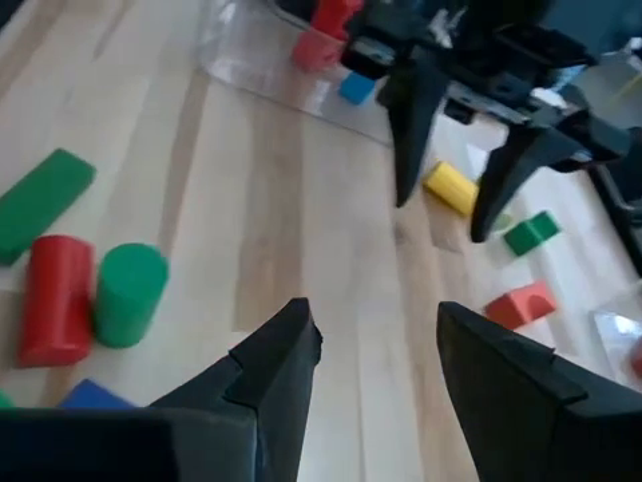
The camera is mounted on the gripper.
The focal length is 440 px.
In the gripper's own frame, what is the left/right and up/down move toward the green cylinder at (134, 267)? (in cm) The alignment correction needed for the green cylinder at (134, 267) in gripper coordinates is 10.4 centimetres to the left and 2.4 centimetres down.
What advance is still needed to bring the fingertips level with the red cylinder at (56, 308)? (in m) 0.082 metres forward.
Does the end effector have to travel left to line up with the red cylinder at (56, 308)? Yes
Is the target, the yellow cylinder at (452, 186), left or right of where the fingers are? right
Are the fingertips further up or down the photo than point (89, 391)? In the photo, the fingertips appear further up.
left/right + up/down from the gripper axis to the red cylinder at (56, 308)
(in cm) To line the gripper up with the red cylinder at (56, 308) in its own frame, it should move 14.3 centimetres to the left and 4.4 centimetres down.
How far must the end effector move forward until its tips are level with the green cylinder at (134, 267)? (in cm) 8.4 centimetres in the pointing direction.
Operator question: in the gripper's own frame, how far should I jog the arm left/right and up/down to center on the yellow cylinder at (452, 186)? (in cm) Shift 10.1 centimetres to the right and 4.6 centimetres down.
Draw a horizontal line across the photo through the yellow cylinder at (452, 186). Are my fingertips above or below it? The fingertips appear below the yellow cylinder at (452, 186) in the photo.
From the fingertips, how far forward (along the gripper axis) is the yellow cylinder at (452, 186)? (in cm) 33.2 centimetres along the approach axis.
